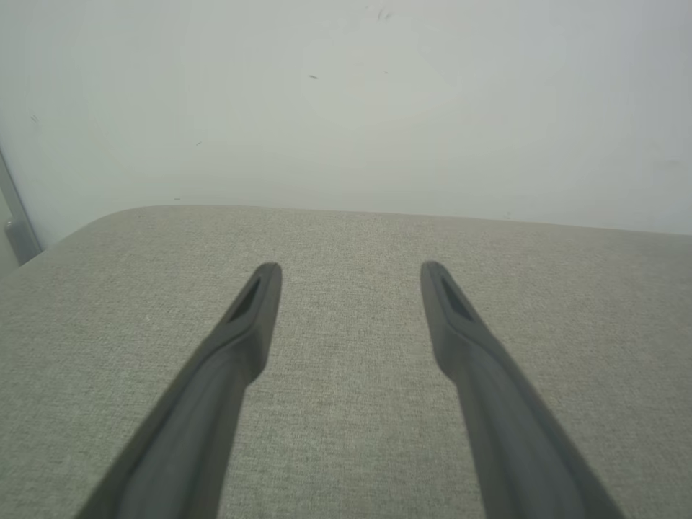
[request] How far away does the point at (x=22, y=100) sit from the point where this was shot in cm?
[reply] around 63 cm
[request] distance camera the point at (x=176, y=134)
Give it in cm.
[reply] around 64 cm
[request] For my depth test, please say which of the point at (x=445, y=464) and the point at (x=65, y=267) is the farther object.
[reply] the point at (x=65, y=267)
[request] Checking: how far is the point at (x=166, y=149) from my camera right now in cm?
[reply] around 66 cm
[request] Is the point at (x=386, y=134) farther from the camera than the point at (x=318, y=441), or is it the other way around?
[reply] the point at (x=386, y=134)
[request] Distance between the point at (x=176, y=134) and the point at (x=386, y=134) please
Give it in cm.
[reply] around 37 cm
[request] I'm wondering how far the point at (x=318, y=441) is from the point at (x=166, y=149). Give it in cm.
[reply] around 63 cm
